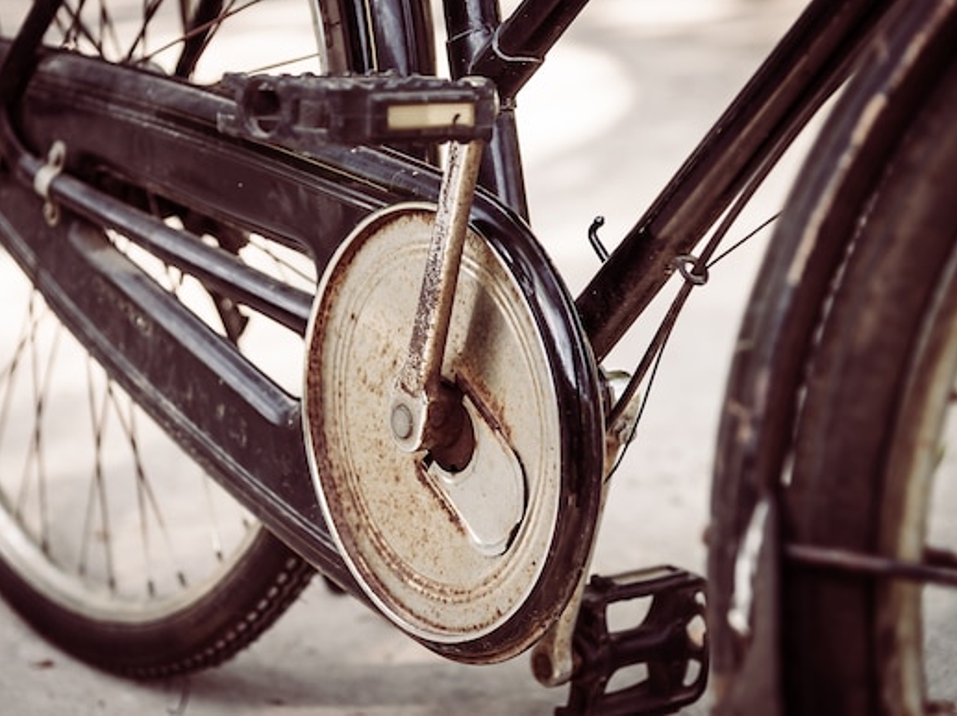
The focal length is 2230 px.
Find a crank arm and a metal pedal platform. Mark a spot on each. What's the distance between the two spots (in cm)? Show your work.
Crank arm: at (430, 322), depth ≈ 95.2 cm
Metal pedal platform: at (358, 108), depth ≈ 88.4 cm
Offset in the image plane ≈ 9.0 cm
Depth offset = 95.2 − 88.4 = 6.8 cm
Total distance = √(offset in the image plane² + depth offset²) = √(9.0² + 6.8²) = 11.3 cm
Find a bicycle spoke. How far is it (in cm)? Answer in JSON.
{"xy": [99, 485], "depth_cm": 148.2}
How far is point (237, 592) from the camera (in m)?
1.224
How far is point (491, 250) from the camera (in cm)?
94.5
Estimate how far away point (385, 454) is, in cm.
102.0
